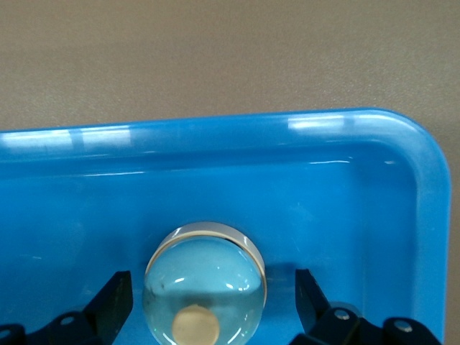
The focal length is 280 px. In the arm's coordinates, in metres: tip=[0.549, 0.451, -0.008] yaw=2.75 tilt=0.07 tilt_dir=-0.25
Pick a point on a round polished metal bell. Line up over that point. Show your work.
Round polished metal bell: at (205, 283)
Spot straight below the gripper: (213, 274)
Offset right in the picture ≈ 0.002 m
Offset up in the picture ≈ 0.018 m (measured in the arm's xy plane; from this camera angle, the point appears below the landing spot)
Picture right, in the arm's axes = (cos(yaw), sin(yaw)) = (cos(2.75), sin(2.75)) = (-0.924, 0.382)
Picture up, in the arm's axes = (-sin(yaw), cos(yaw)) = (-0.382, -0.924)
Move = offset right × picture right + offset up × picture up = 0.002 × (-0.924, 0.382) + 0.018 × (-0.382, -0.924) = (-0.009, -0.016) m
Target = tip + move = (0.549, 0.451) + (-0.009, -0.016) = (0.540, 0.435) m
Length of the move = √((-0.009)² + (-0.016)²) = 0.018 m
Lined up already (within 0.02 m)? 0.018 < 0.02, so yes
